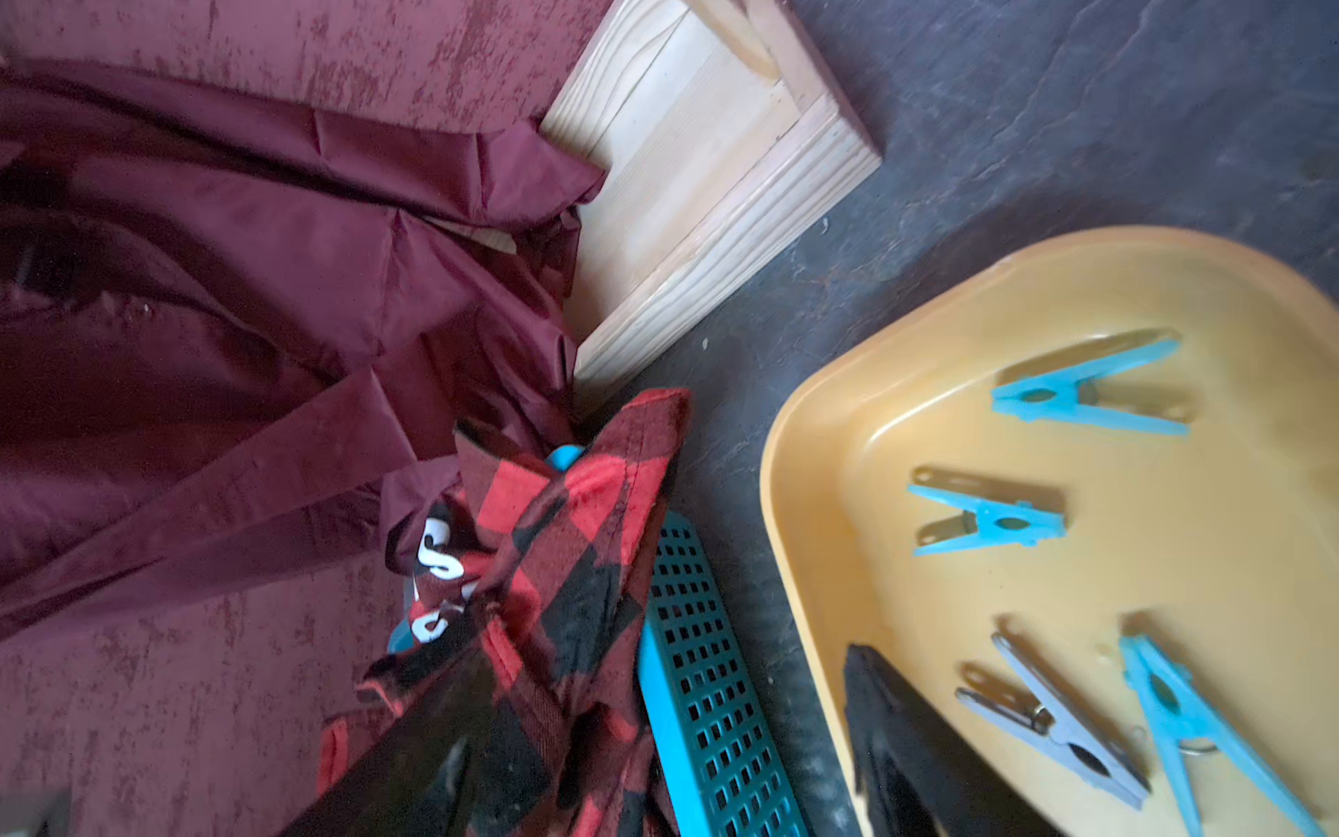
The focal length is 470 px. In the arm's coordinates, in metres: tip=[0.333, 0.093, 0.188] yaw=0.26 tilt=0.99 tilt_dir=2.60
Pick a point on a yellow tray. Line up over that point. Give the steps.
Yellow tray: at (1192, 556)
Spot straight below the gripper: (943, 585)
Offset right in the image ≈ 0.077 m
Offset up in the image ≈ 0.018 m
Image right, in the arm's axes = (cos(yaw), sin(yaw)) = (cos(0.26), sin(0.26)) = (0.966, 0.257)
Image up, in the arm's axes = (-sin(yaw), cos(yaw)) = (-0.257, 0.966)
Move = offset right * image right + offset up * image up = 0.077 * (0.966, 0.257) + 0.018 * (-0.257, 0.966) = (0.070, 0.037) m
New position = tip + move = (0.333, 0.093) + (0.070, 0.037) = (0.403, 0.130) m
Length of the move = sqrt(0.070^2 + 0.037^2) = 0.079 m
Lined up to begin with (within 0.02 m)? 0.079 >= 0.02, so no
